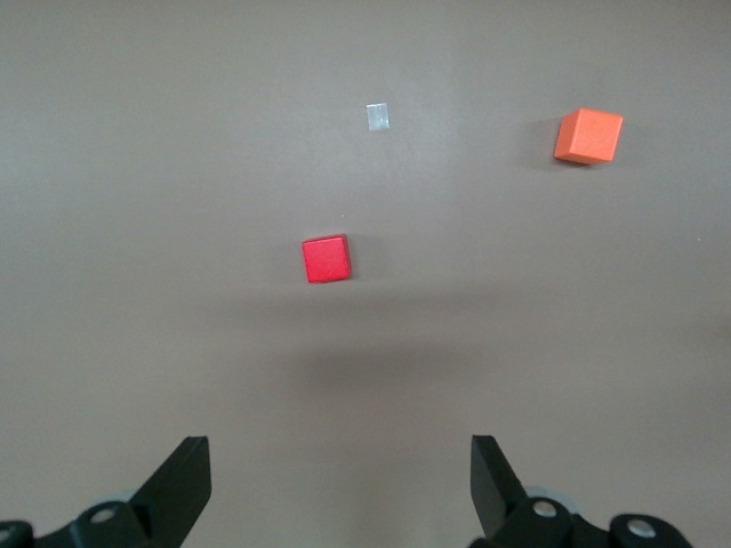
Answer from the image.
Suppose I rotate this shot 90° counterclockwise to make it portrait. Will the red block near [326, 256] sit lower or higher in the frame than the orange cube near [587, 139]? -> lower
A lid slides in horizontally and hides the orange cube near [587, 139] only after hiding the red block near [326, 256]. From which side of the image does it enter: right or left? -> left
